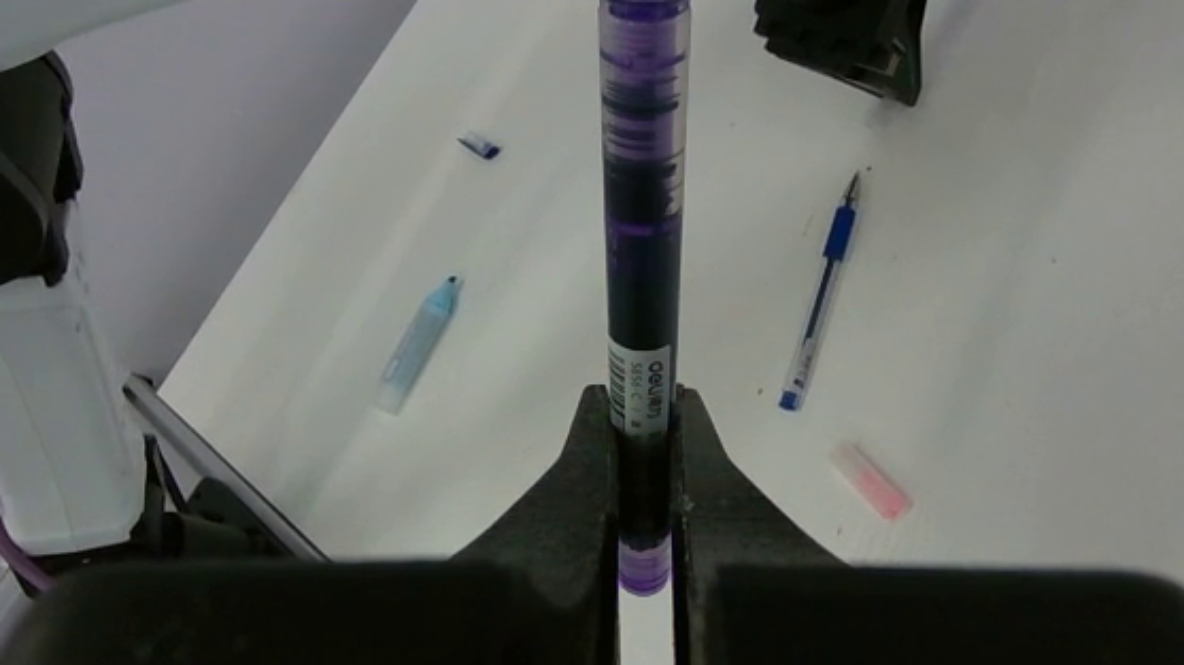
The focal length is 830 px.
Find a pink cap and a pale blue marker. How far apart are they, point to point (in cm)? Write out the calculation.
Pink cap: at (872, 479), depth ≈ 37.7 cm
Pale blue marker: at (417, 343), depth ≈ 56.7 cm
Gap across the image ≈ 26.7 cm
Depth gap = 56.7 − 37.7 = 19.0 cm
Distance = √(gap across the image² + depth gap²) = √(26.7² + 19.0²) = 32.8 cm
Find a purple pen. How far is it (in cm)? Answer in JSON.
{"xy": [640, 143], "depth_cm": 9.2}
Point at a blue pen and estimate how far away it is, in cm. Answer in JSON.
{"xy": [821, 292], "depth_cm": 43.0}
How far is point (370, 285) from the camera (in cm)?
63.6
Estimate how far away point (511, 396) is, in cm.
51.3
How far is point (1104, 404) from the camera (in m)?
0.342
